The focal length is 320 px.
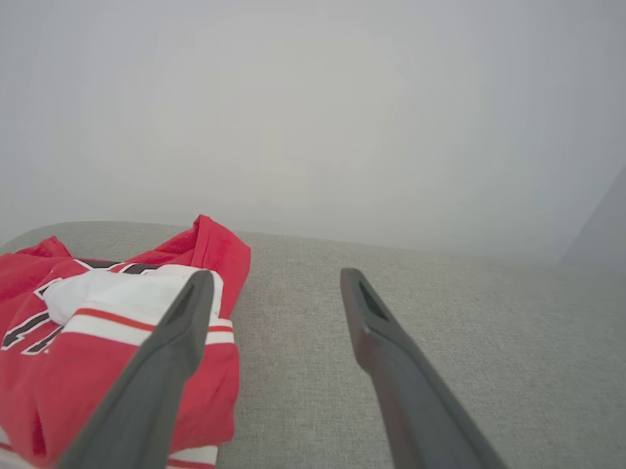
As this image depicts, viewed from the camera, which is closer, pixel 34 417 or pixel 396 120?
pixel 34 417

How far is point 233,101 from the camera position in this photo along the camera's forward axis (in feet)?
1.704

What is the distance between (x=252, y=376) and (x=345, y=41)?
488 mm

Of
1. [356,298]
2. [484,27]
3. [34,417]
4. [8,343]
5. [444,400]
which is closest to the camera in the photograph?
[444,400]

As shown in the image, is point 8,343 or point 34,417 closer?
point 34,417

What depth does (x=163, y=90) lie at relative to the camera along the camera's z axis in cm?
49.9

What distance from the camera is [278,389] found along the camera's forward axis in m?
0.222

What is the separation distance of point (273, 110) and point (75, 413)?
1.642 ft

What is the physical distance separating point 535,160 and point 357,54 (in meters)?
0.386

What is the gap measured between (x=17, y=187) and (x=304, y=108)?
1.812ft

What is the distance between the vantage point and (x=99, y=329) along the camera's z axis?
0.450 ft

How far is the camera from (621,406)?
26.6cm

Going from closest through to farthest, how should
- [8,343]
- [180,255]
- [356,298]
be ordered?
[356,298], [8,343], [180,255]

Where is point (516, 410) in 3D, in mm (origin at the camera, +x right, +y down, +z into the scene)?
(153, 132, 244)

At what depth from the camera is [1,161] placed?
0.518 m

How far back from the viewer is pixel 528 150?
24.06 inches

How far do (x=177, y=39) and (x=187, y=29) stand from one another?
0.022 metres

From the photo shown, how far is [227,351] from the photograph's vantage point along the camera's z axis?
170mm

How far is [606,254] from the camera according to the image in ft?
2.468

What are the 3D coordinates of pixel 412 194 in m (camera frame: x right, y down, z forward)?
(0.186, -0.076, 0.630)

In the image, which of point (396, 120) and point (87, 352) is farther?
point (396, 120)

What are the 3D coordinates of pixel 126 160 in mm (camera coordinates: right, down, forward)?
(-332, -133, 543)

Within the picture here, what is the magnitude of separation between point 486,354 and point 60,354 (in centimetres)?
31.3
